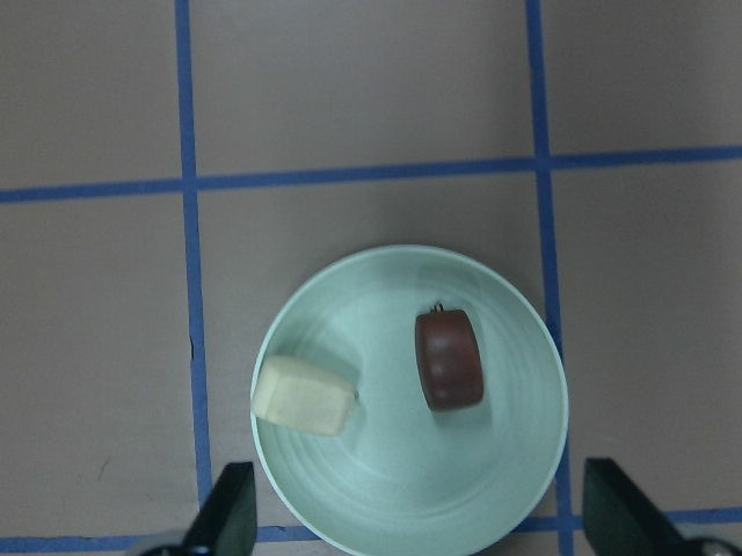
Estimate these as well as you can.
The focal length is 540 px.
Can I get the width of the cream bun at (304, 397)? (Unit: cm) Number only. 4.0
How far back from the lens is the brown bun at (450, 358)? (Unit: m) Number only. 0.321
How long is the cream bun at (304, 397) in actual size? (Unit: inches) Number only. 2.3
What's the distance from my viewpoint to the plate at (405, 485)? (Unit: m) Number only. 0.362
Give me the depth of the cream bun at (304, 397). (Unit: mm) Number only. 321
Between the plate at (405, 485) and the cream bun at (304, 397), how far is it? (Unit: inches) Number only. 4.0
